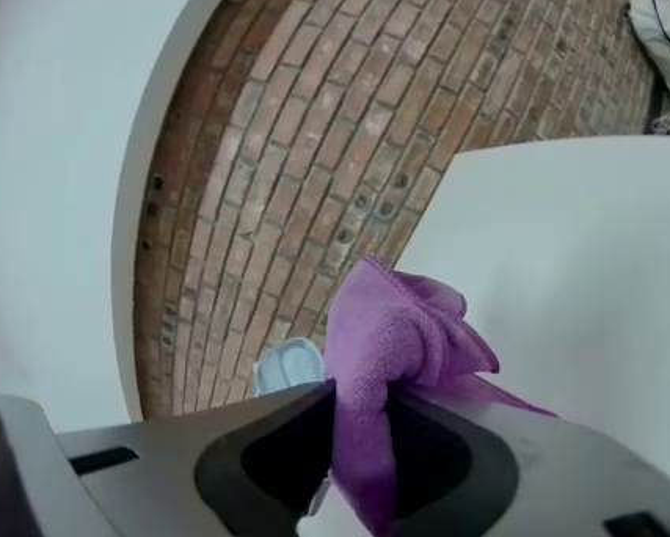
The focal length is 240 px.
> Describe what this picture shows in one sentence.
A gripper holds a purple cloth near smooth white surfaces, with a brick area and a pale-blue object visible beyond.
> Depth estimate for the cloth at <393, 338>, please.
3.8in
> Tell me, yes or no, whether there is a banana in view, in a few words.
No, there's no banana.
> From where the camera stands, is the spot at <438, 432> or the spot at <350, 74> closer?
The spot at <438, 432>
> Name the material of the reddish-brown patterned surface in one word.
Brick
